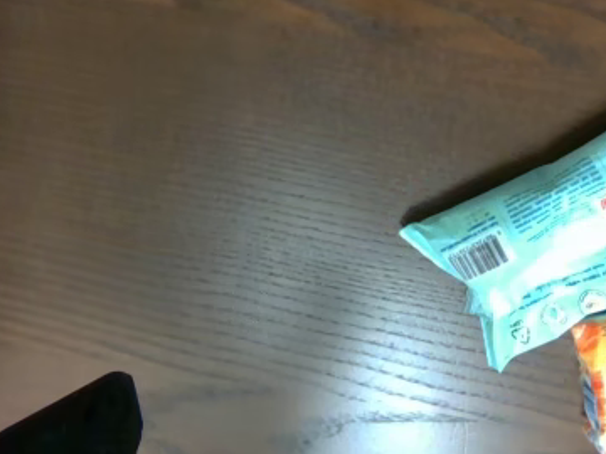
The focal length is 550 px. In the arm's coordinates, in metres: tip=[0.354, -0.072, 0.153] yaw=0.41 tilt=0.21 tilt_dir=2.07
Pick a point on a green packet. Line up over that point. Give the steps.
Green packet: at (595, 234)
Where the gripper would land: (384, 197)
Error right in the picture ≈ 0.089 m
Error up in the picture ≈ -0.009 m
Picture right, in the arm's axes = (cos(yaw), sin(yaw)) = (cos(0.41), sin(0.41)) = (0.917, 0.399)
Picture up, in the arm's axes = (-sin(yaw), cos(yaw)) = (-0.399, 0.917)
Move = error right × picture right + error up × picture up = 0.089 × (0.917, 0.399) + (-0.009) × (-0.399, 0.917) = (0.085, 0.027) m
New position = tip + move = (0.354, -0.072) + (0.085, 0.027) = (0.439, -0.045) m
Length of the move = √(0.085² + 0.027²) = 0.089 m
Lined up already (within 0.02 m)? 0.089 ≥ 0.02, so no
